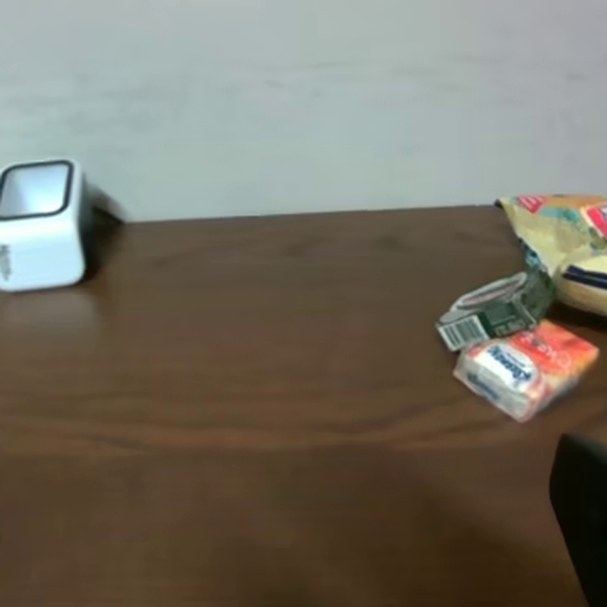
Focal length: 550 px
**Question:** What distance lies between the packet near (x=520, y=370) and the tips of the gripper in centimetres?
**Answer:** 27.7

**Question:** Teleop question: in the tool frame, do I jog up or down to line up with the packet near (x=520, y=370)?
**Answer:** down

